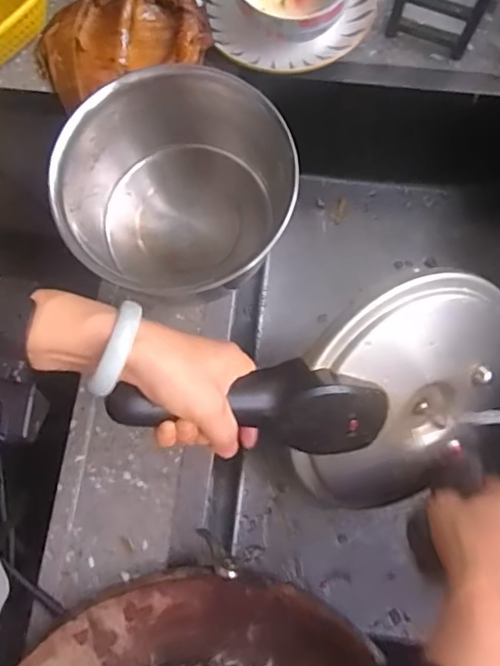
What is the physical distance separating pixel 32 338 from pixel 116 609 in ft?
0.689

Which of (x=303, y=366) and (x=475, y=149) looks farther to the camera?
(x=475, y=149)

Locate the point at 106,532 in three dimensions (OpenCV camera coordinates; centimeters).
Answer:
(-11.5, 15.4, 48.6)

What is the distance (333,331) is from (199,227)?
0.175m

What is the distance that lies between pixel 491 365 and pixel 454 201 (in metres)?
0.324

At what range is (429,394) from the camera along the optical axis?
47.2cm

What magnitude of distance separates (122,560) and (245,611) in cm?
10.9

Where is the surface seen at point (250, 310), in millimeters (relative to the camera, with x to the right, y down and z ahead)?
(0, -33, 681)

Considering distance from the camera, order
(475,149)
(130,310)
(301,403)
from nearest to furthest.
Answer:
(130,310)
(301,403)
(475,149)

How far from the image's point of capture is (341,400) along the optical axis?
0.412 meters

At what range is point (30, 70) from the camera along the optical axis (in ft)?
1.745

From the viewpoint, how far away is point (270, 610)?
0.432 m

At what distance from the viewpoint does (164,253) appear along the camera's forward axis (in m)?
0.510

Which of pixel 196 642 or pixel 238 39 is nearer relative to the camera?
pixel 196 642

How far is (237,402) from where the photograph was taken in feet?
1.315

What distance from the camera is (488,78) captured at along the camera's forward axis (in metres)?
0.525

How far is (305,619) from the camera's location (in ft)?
1.403

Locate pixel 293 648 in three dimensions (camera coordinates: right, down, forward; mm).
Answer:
(30, 208, 426)

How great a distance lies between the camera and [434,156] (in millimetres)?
670

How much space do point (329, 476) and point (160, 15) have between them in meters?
0.453

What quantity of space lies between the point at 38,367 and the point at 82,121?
0.190 m

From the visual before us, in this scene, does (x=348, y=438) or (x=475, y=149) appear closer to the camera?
(x=348, y=438)

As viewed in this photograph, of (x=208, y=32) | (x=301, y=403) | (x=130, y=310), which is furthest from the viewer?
(x=208, y=32)
